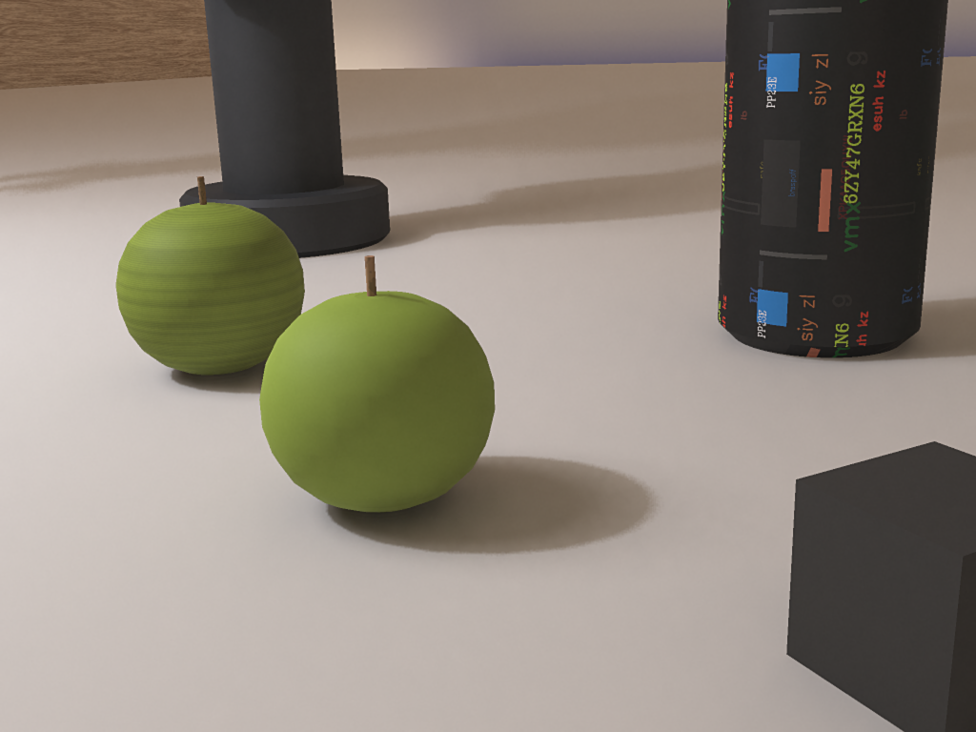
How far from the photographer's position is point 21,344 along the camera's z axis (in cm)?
46.6

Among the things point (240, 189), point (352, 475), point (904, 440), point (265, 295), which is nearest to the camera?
point (352, 475)

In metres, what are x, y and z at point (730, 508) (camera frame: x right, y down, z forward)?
(0.063, 0.037, 0.282)

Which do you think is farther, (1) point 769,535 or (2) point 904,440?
(2) point 904,440

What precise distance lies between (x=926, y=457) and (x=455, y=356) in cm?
11.1

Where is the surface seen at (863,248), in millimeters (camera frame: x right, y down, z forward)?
(135, -42, 391)

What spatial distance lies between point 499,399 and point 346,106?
1944 mm

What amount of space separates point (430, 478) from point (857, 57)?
0.220 m

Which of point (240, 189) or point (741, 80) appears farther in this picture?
point (240, 189)

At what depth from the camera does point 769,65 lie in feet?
1.264

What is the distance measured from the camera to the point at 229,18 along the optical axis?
2.042 ft

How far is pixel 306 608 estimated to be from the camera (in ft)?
0.784

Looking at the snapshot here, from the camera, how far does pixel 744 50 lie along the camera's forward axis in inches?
15.52

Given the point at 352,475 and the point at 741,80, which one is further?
the point at 741,80

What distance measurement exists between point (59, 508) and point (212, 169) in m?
0.883

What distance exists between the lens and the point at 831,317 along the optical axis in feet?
1.307

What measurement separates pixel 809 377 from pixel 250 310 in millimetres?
200

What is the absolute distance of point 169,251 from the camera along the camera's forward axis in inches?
14.95

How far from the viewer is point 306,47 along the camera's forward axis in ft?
2.073

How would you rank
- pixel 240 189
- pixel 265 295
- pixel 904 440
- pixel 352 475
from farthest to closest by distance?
1. pixel 240 189
2. pixel 265 295
3. pixel 904 440
4. pixel 352 475

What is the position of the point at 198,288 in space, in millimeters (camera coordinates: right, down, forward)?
(-101, -27, 378)

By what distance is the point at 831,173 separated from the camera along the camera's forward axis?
38.4cm

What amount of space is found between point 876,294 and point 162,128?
1558 millimetres
